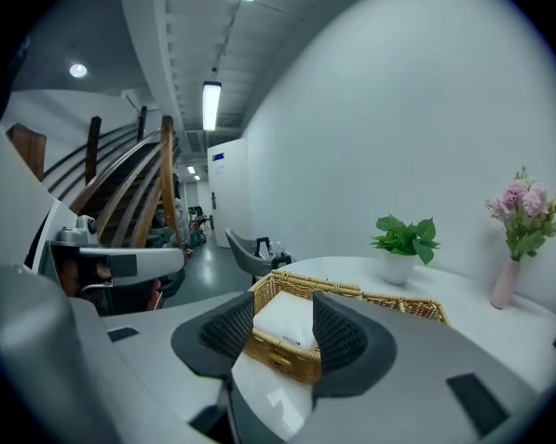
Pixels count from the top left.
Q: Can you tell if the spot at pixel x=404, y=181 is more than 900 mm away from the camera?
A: No.
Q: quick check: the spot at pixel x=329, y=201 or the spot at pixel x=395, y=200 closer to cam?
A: The spot at pixel x=395, y=200.
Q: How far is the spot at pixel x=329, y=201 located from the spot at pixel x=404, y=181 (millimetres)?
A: 436 mm.
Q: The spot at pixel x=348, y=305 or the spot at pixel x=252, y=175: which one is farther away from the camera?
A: The spot at pixel x=252, y=175.
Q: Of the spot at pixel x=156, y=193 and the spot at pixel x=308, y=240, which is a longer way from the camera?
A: The spot at pixel x=156, y=193.
